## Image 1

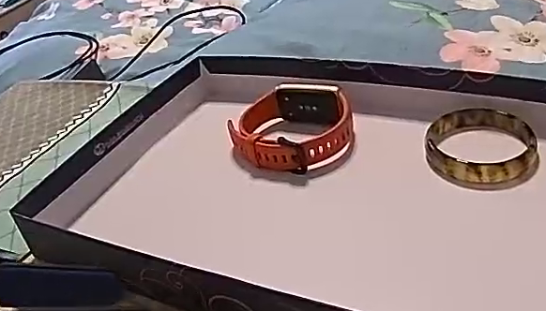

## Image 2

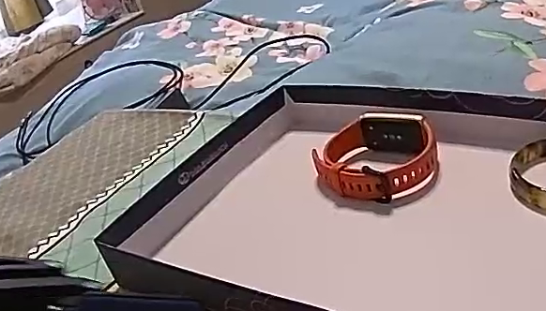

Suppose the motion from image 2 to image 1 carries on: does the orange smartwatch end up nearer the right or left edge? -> Left.
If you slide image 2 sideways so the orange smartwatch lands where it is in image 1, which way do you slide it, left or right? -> Left.
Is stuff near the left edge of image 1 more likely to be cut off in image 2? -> No.
